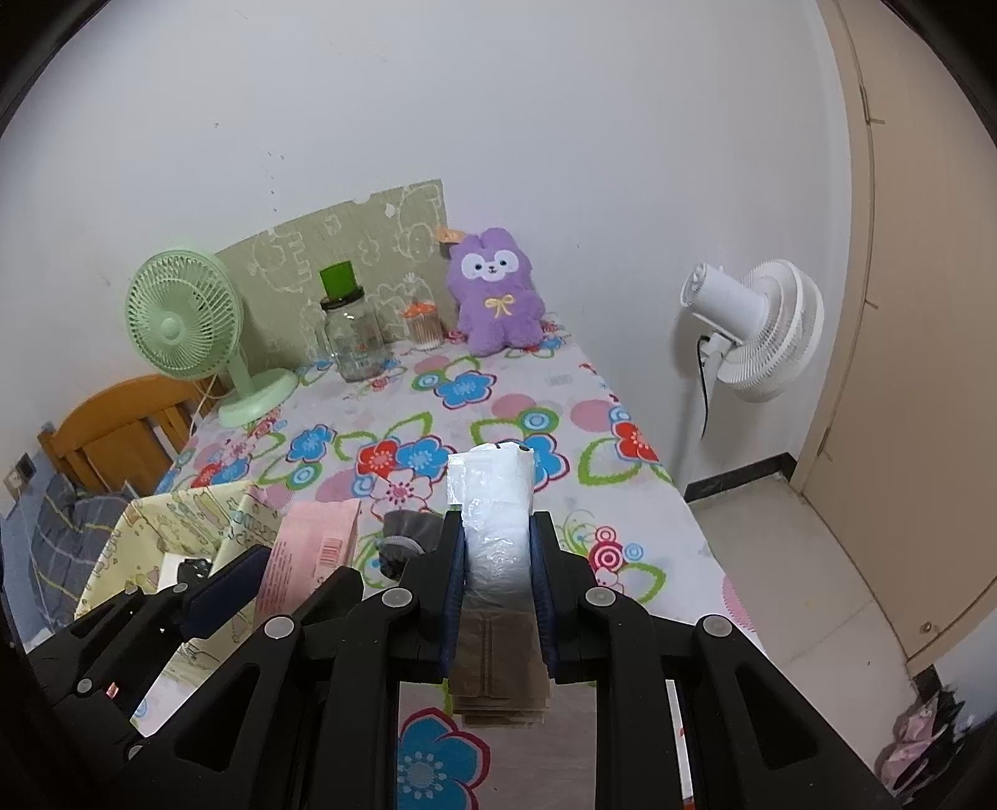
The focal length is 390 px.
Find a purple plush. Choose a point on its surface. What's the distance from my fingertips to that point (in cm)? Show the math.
Where the fingertips would meet: pixel (498, 533), depth ≈ 12.9 cm
Purple plush: pixel (490, 282), depth ≈ 55.8 cm
Forward = object depth - fingertip depth = 55.8 - 12.9 = 42.9 cm
Right of the fingertips ≈ -0.9 cm
Down from the fingertips ≈ -25.7 cm
Distance = sqrt(forward^2 + right^2 + down^2) = sqrt(42.9^2 + (-0.9)^2 + (-25.7)^2) = 50.0 cm
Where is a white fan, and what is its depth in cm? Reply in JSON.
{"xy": [766, 319], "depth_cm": 53.7}
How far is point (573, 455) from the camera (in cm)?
37.6
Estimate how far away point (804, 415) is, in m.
0.966
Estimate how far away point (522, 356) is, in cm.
56.7
